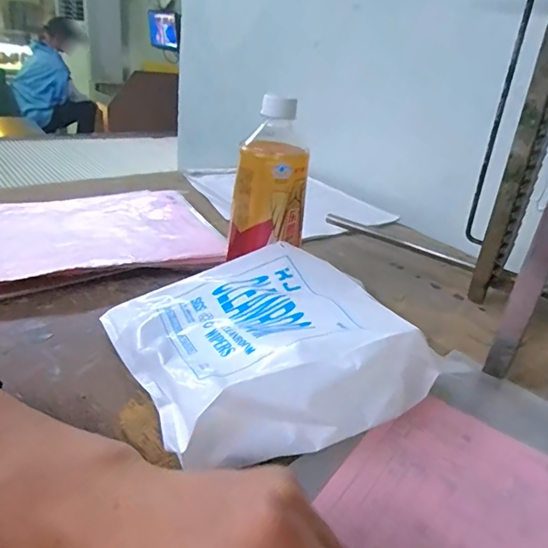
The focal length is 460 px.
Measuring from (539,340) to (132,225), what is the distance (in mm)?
453

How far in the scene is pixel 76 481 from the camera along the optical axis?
0.185 m

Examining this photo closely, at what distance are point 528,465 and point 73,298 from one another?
0.387 meters

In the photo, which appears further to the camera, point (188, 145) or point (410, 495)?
point (188, 145)

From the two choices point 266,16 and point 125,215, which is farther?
point 266,16

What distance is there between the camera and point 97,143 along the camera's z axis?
220.0 centimetres

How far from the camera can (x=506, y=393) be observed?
0.363 meters

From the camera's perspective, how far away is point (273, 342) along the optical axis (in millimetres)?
295

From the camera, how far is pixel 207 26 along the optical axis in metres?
1.003

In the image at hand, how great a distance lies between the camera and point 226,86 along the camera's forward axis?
1056 millimetres

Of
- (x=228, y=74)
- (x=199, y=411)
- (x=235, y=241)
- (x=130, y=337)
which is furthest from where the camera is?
(x=228, y=74)

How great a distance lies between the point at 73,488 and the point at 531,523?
244mm

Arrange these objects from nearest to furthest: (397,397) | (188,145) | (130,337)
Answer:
(397,397) < (130,337) < (188,145)

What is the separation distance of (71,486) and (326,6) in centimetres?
84.0

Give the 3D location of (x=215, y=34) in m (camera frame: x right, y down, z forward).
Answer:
(-0.129, -0.528, 1.004)

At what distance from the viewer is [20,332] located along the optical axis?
1.198 ft

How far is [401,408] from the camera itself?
0.317 metres

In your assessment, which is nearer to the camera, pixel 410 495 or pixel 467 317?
pixel 410 495

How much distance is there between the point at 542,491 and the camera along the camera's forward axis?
279mm

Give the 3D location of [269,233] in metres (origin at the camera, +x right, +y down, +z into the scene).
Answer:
(-0.004, -0.037, 0.417)

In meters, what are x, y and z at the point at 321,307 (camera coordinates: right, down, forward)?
(0.037, 0.026, 0.349)

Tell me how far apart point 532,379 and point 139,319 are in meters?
0.330

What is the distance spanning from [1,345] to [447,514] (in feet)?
1.079
